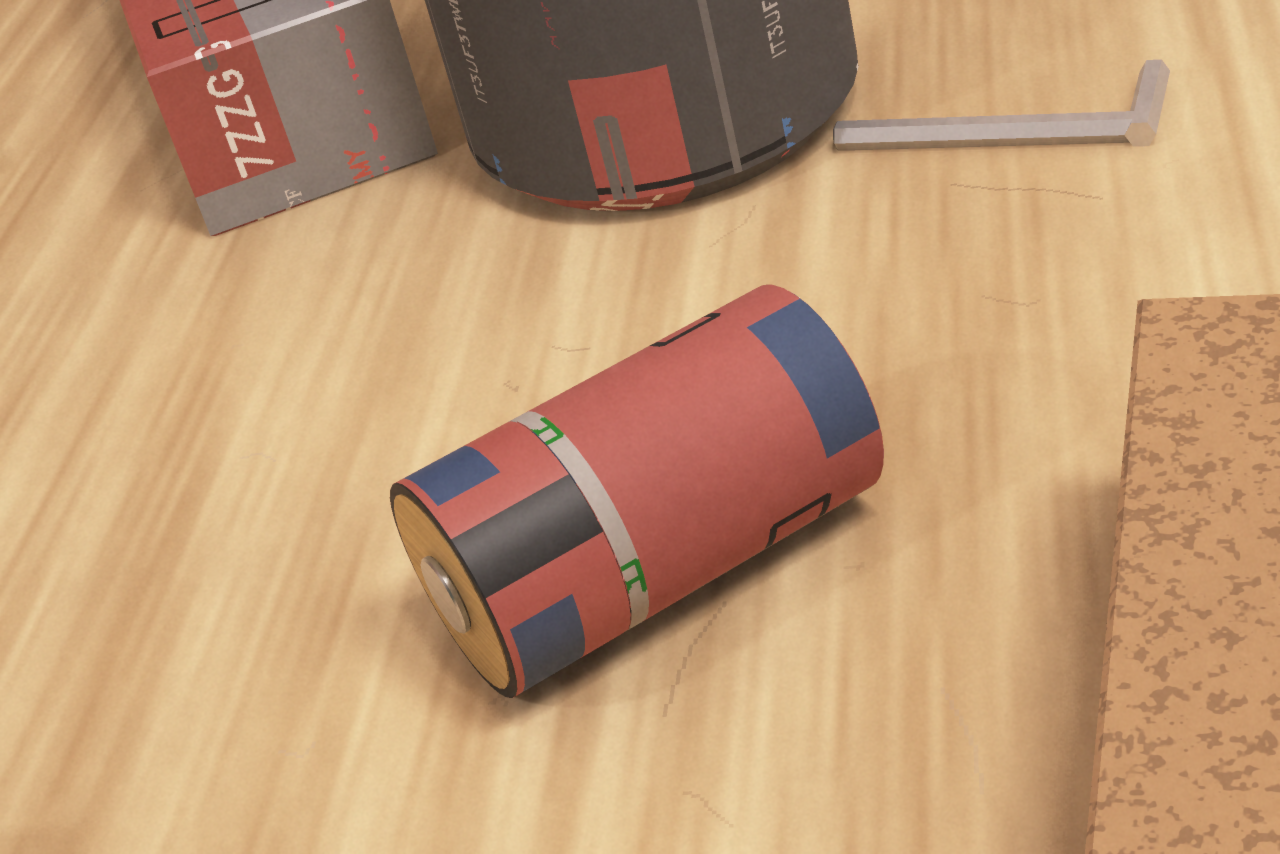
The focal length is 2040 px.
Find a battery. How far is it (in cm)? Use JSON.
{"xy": [638, 486], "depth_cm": 26.7}
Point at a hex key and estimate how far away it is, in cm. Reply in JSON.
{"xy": [1018, 126], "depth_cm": 36.2}
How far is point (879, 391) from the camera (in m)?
0.317
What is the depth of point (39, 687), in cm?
30.3
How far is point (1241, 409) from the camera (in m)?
0.238
